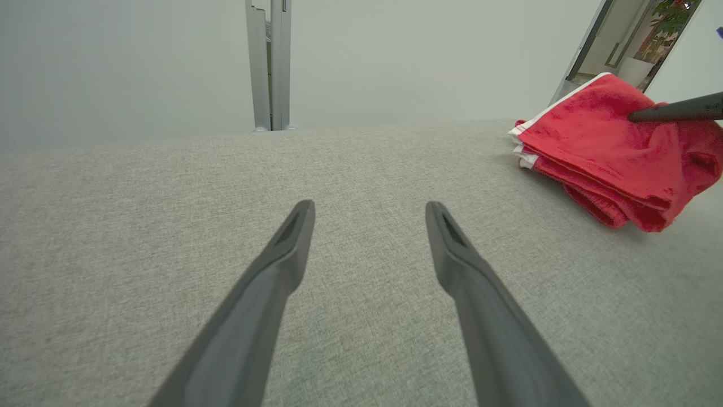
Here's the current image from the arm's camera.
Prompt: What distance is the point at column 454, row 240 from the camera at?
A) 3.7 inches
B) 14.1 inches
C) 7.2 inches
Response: A) 3.7 inches

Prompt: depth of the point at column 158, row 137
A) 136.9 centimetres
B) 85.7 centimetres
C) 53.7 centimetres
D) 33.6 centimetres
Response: C) 53.7 centimetres

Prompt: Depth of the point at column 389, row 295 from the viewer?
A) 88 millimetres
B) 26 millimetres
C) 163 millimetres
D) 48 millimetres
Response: C) 163 millimetres

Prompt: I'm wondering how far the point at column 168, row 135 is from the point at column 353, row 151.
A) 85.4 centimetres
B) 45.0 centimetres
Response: B) 45.0 centimetres

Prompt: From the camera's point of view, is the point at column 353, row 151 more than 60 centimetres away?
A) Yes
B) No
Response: B) No

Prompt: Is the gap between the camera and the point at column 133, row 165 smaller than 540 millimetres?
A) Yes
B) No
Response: A) Yes

